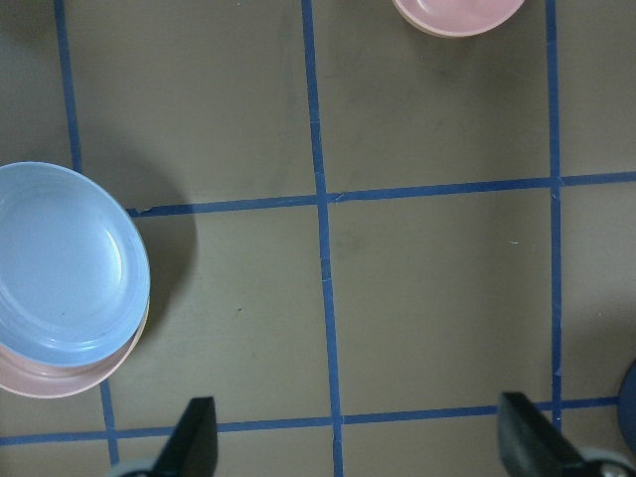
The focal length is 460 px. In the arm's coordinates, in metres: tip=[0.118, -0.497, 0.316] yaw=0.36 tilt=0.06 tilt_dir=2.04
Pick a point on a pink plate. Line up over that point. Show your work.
Pink plate: at (449, 19)
Where the gripper would land: (335, 278)
Offset right in the picture ≈ 0.116 m
Offset up in the picture ≈ 0.251 m
Picture right, in the arm's axes = (cos(yaw), sin(yaw)) = (cos(0.36), sin(0.36)) = (0.936, 0.352)
Picture up, in the arm's axes = (-sin(yaw), cos(yaw)) = (-0.352, 0.936)
Move = offset right * picture right + offset up * picture up = 0.116 * (0.936, 0.352) + 0.251 * (-0.352, 0.936) = (0.020, 0.276) m
Goal = tip + move = (0.118, -0.497) + (0.020, 0.276) = (0.138, -0.221) m
Distance to move = sqrt(0.020^2 + 0.276^2) = 0.277 m
Lined up to begin with (within 0.02 m)? 0.277 >= 0.02, so no
